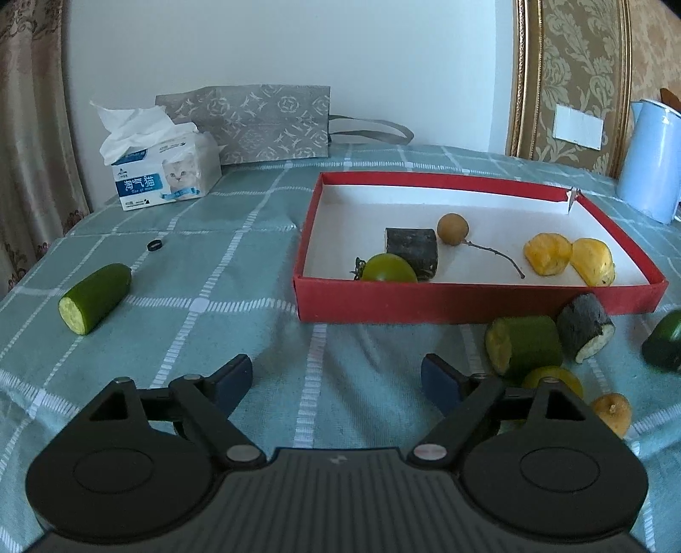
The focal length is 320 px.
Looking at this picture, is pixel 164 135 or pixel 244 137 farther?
pixel 244 137

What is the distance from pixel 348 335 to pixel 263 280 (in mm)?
81

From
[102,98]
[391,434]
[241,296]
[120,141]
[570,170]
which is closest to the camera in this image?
[391,434]

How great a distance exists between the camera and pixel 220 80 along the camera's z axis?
0.653 meters

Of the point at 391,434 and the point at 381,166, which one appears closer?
the point at 391,434

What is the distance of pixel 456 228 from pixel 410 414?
0.543 ft

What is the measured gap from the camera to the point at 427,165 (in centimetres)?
45.0

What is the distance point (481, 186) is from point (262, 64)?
633mm

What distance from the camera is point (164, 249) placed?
0.275m

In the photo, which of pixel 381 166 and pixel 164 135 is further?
pixel 381 166

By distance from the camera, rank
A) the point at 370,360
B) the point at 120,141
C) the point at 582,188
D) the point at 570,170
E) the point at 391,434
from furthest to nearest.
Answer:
the point at 570,170 → the point at 582,188 → the point at 120,141 → the point at 370,360 → the point at 391,434

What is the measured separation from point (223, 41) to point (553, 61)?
814 millimetres

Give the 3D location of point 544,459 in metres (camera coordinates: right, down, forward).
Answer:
(0.044, 0.037, 0.049)

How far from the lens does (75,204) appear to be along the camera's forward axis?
0.773 m

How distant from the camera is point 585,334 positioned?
14.5cm

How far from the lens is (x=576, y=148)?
24.02 inches

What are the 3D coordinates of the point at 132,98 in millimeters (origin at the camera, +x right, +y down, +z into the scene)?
(-590, -529, 657)

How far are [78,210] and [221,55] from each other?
69.5 cm

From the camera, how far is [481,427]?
72 millimetres

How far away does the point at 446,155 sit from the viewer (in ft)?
1.734

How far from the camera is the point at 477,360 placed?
169 millimetres

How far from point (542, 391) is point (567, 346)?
114 mm

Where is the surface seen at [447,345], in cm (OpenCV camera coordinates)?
(6.5, 3.7, 17.9)
